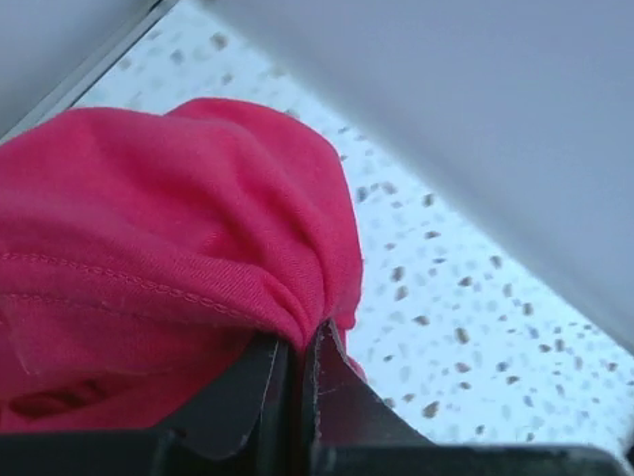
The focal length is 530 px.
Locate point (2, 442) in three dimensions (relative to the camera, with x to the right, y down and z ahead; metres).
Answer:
(-0.020, 0.013, 0.034)

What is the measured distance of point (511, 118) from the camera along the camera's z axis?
58.3 cm

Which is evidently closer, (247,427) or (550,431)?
(247,427)

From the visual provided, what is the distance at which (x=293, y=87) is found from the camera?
2.071ft

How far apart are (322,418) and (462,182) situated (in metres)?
0.647

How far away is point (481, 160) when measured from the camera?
647 mm

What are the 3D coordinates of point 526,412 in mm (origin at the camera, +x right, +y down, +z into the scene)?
(260, 218, 648)

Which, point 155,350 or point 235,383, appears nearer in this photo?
point 235,383

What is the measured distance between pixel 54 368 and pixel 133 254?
0.043 meters

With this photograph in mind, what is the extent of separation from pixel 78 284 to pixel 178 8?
1.783ft

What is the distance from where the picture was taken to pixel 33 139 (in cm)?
14.7

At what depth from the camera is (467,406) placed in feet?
1.999

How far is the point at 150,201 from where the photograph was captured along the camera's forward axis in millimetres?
134

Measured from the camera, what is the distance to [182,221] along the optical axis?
0.429 feet

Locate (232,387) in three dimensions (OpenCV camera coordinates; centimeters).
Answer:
(-1.4, 2.6, 9.2)

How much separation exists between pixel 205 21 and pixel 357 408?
1.969 feet

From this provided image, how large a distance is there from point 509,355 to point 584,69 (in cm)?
35.3

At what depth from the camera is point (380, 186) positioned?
648 mm

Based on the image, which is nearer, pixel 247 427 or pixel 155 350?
pixel 247 427

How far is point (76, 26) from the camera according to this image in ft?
1.582

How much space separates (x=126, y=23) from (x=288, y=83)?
0.608ft

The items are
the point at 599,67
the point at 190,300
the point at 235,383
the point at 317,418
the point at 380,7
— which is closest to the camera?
the point at 317,418

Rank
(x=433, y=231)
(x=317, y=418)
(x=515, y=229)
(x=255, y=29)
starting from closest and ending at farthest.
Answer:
1. (x=317, y=418)
2. (x=255, y=29)
3. (x=433, y=231)
4. (x=515, y=229)
